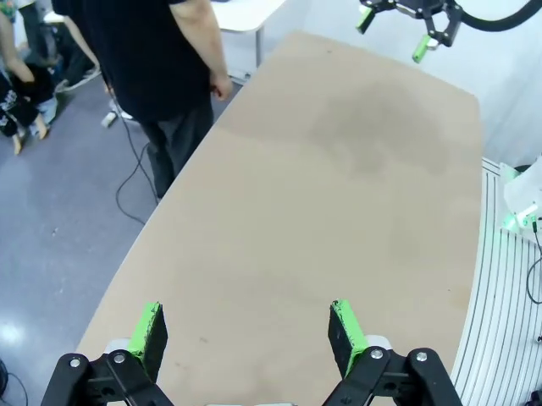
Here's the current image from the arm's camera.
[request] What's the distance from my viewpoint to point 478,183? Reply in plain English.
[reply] From the lens, point 478,183 is about 51.3 centimeters away.
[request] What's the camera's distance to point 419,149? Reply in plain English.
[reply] Point 419,149 sits 55.2 centimeters from the camera.
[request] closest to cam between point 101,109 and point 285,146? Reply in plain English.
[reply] The nearer to the camera, of point 101,109 and point 285,146, is point 285,146.
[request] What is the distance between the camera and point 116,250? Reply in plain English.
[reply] Point 116,250 sits 130.3 centimeters from the camera.
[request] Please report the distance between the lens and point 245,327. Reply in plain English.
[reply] Point 245,327 is at a depth of 44.6 centimeters.
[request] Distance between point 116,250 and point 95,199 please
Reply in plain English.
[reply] Straight-line distance, point 116,250 to point 95,199: 34.6 centimeters.
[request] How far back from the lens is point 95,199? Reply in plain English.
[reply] The range from the camera to point 95,199 is 142.1 centimeters.
